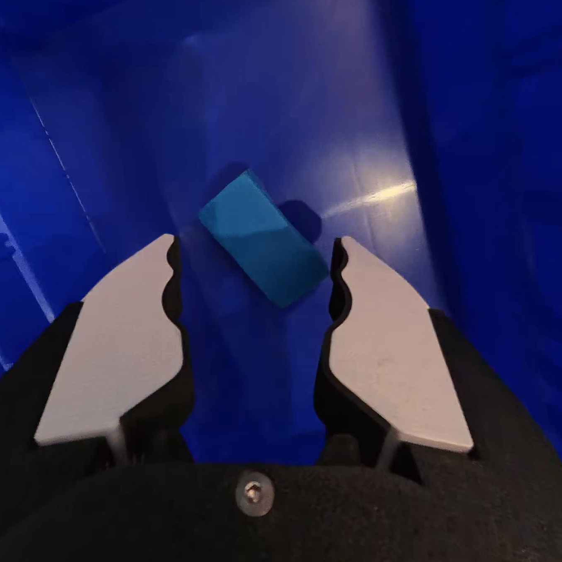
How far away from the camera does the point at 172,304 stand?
9.8 cm

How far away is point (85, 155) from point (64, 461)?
6.30 inches

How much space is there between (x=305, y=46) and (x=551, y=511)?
0.564ft

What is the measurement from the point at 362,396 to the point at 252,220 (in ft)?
0.303

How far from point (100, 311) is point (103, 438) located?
35 mm

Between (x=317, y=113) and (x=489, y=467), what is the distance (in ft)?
0.488

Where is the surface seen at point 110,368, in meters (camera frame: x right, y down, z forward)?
(-0.037, 0.018, 0.071)

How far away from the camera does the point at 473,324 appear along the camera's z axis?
186mm

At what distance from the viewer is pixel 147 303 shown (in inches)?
3.49

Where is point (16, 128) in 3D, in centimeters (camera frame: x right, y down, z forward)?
(-12.4, -7.2, 14.4)

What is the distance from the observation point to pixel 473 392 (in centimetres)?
7.4

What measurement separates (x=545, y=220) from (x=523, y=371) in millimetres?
75

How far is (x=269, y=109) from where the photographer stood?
0.156 m

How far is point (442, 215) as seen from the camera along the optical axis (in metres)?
0.173

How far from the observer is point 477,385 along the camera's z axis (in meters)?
0.076

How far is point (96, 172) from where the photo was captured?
168mm

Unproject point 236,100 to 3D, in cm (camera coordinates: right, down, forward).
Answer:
(-2.2, -8.8, 15.5)

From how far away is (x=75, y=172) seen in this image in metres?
0.168
